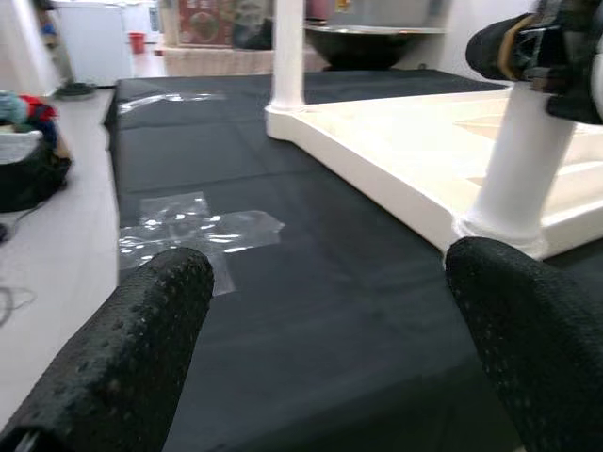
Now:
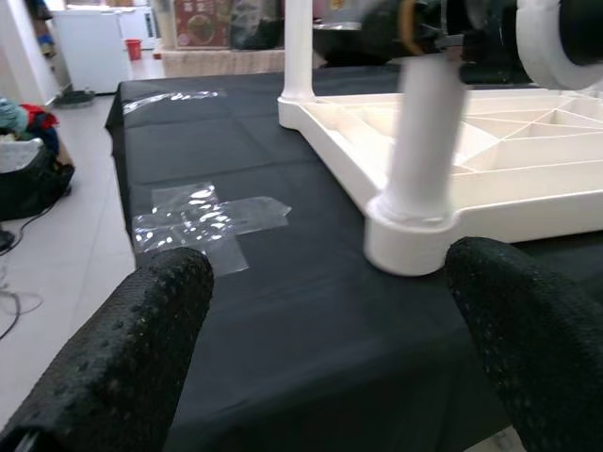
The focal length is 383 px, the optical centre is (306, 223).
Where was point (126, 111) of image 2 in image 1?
[122, 111]
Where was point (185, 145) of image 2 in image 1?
[179, 151]
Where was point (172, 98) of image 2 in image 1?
[170, 99]
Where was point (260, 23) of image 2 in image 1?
[264, 22]
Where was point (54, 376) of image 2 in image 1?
on the gripper
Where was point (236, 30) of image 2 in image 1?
[240, 29]
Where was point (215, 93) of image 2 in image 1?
[214, 95]
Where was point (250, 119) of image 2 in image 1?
[247, 124]
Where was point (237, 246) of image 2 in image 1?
[226, 265]
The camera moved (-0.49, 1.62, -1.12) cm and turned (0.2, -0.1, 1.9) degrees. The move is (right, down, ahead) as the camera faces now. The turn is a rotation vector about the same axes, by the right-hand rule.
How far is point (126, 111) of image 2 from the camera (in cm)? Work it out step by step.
Same point in image 1: (122, 111)
Lens distortion: small
With the camera's turn undone = (122, 111) rotated by (-0.2, 0.1, -1.9) degrees = (119, 119)
Parallax in y = 119 - 111 = 8 px, too small to triangulate
Estimated depth: about 60.1 cm
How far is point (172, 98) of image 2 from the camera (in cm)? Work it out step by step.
Same point in image 1: (170, 99)
Lens distortion: small
With the camera's turn undone = (170, 99) rotated by (-0.2, 0.1, -1.9) degrees = (167, 105)
Parallax in y = 105 - 98 = 7 px, too small to triangulate
Estimated depth: about 65.8 cm
